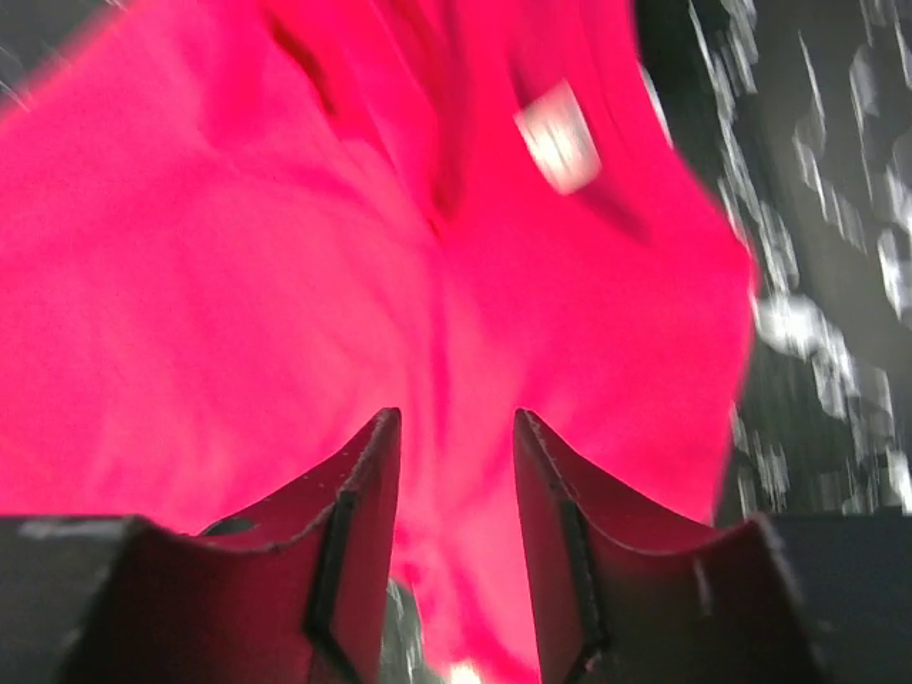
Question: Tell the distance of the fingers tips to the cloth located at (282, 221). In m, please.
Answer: 0.199 m.

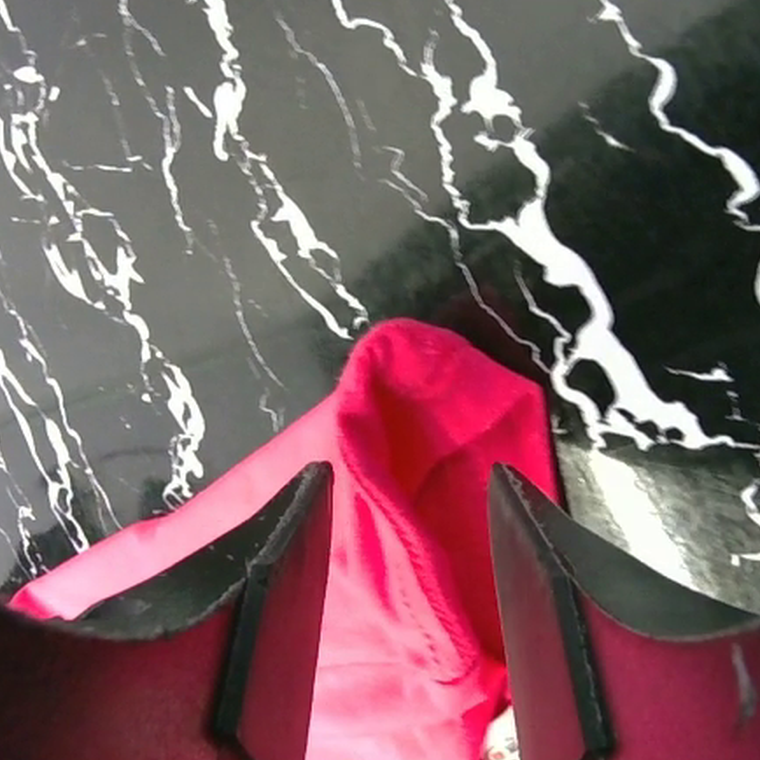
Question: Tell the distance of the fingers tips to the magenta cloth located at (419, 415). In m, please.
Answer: 0.016 m.

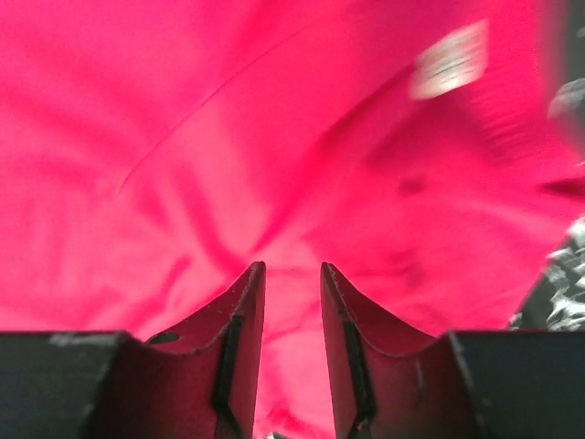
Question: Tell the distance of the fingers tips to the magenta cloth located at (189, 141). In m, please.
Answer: 0.094 m.

